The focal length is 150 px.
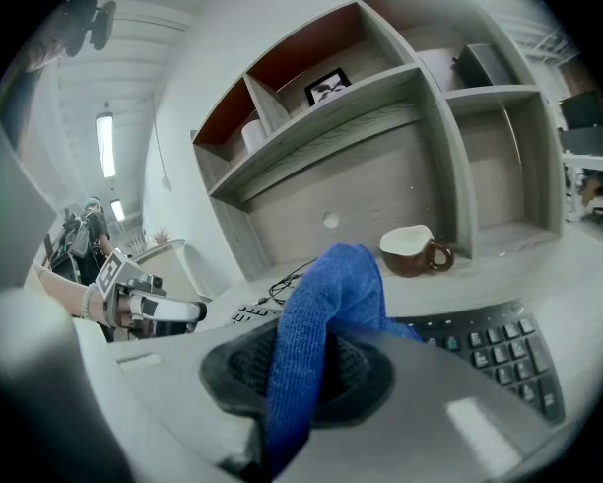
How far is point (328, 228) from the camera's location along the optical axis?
444 mm

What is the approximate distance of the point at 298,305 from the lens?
3.17 inches

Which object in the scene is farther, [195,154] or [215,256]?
[215,256]

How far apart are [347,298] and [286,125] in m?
0.32

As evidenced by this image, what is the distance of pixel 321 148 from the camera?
0.34m

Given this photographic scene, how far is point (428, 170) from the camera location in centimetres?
26.1

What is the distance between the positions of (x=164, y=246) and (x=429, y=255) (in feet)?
4.03

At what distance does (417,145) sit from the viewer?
252 mm

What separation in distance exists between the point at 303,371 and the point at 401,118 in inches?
17.32

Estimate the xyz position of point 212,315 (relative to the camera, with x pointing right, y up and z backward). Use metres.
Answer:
(-0.248, -0.207, -0.351)

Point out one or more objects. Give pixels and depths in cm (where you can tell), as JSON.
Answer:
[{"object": "keys", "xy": [488, 340]}, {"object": "cloth", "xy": [324, 310], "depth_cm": 8.0}]

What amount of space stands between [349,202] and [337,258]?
12.78 inches

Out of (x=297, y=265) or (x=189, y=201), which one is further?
(x=189, y=201)

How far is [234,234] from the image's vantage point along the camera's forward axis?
0.50 metres

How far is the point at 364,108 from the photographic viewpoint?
240mm

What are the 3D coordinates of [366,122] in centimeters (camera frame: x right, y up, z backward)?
(14.8, 27.3, -27.2)

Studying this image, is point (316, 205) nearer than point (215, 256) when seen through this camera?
Yes

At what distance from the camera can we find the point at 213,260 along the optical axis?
102.0cm
